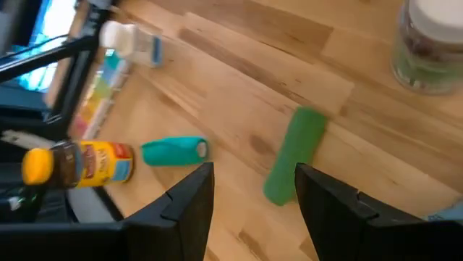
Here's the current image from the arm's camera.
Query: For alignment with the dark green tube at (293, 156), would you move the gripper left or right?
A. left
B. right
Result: B.
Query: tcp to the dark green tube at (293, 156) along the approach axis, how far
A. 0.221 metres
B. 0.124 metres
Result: B.
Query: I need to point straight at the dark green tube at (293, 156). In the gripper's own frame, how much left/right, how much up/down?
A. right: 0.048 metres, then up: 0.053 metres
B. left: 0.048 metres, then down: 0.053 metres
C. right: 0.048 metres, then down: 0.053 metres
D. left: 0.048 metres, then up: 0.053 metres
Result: C.
